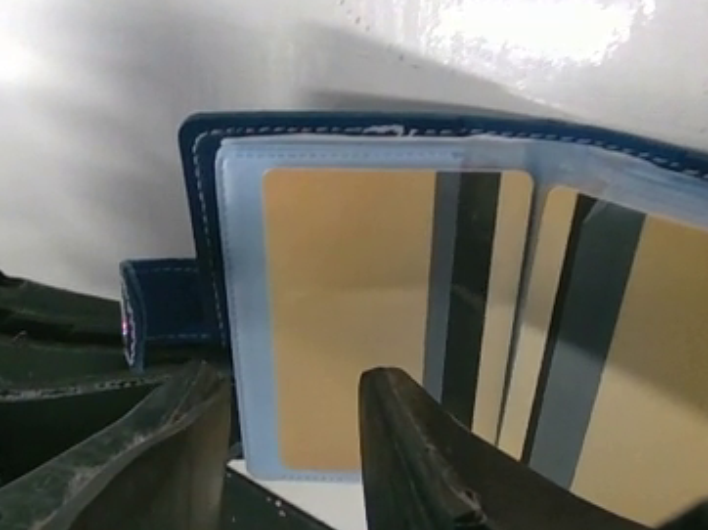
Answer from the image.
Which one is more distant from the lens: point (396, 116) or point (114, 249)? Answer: point (114, 249)
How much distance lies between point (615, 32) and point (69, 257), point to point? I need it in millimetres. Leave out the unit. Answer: 210
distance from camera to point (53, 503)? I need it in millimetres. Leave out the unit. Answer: 74
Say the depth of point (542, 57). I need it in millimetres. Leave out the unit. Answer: 145
